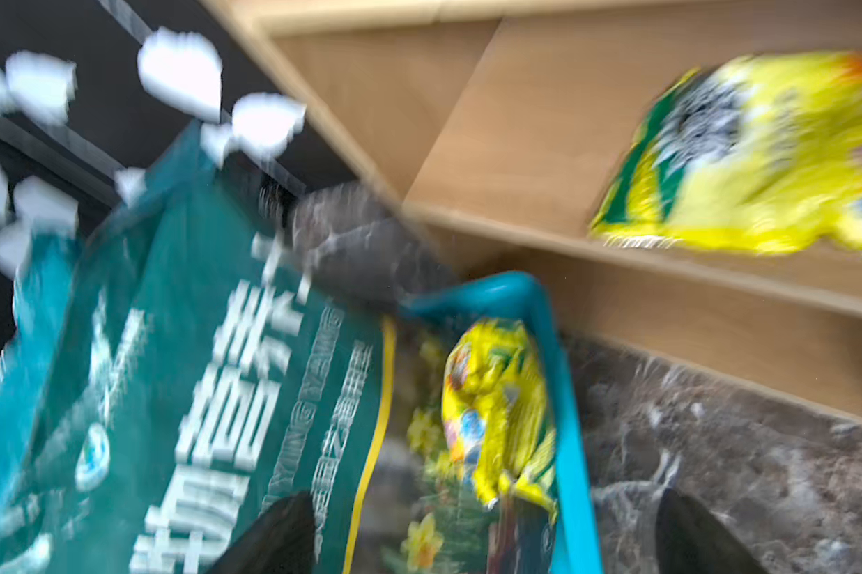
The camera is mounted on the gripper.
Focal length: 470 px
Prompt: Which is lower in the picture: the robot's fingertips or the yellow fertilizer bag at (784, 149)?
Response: The robot's fingertips are lower in the picture.

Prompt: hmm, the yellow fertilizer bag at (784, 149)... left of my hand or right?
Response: The yellow fertilizer bag at (784, 149)? right.

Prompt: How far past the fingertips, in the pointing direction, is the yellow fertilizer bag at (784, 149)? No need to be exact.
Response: 0.14 meters ahead.

